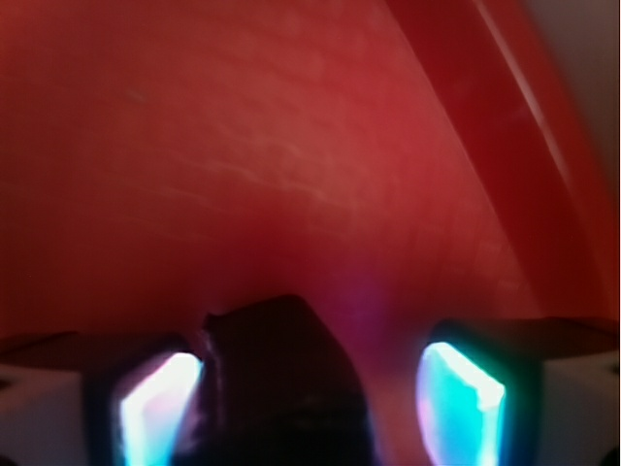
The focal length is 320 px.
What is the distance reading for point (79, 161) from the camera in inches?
2.92

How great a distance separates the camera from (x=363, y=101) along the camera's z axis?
83 millimetres

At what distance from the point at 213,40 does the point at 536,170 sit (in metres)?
0.098

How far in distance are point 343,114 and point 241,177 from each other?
0.031 metres

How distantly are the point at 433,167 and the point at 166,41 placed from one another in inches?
3.00

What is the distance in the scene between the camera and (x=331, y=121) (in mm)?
83

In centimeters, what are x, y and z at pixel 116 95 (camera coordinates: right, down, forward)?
(-4.3, -3.4, 7.4)

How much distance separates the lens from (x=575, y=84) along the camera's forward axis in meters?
0.091

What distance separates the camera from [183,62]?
0.248 feet

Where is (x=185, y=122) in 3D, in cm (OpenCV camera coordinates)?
(-2.7, -2.8, 7.7)

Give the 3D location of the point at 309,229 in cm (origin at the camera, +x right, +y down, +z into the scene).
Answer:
(0.4, -0.2, 8.5)

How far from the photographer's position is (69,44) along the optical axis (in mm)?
71

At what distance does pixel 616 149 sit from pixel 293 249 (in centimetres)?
11.5

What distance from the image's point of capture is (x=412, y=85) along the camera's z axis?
3.34 inches

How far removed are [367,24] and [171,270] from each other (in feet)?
0.268

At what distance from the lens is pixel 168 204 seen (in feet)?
0.258

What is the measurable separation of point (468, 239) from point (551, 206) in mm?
31

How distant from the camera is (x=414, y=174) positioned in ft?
0.287
